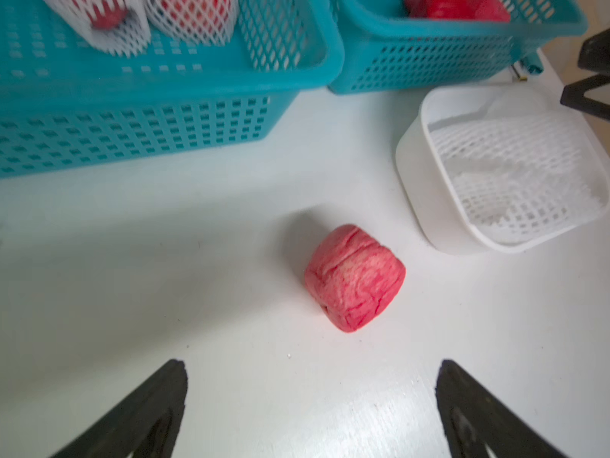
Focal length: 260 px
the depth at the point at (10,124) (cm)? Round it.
about 13 centimeters
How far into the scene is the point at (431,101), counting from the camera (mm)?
about 246 millimeters
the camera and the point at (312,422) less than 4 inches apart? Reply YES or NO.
NO
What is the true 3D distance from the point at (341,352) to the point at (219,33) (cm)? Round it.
about 30 centimeters
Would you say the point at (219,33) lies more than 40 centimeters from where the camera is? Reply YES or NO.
NO
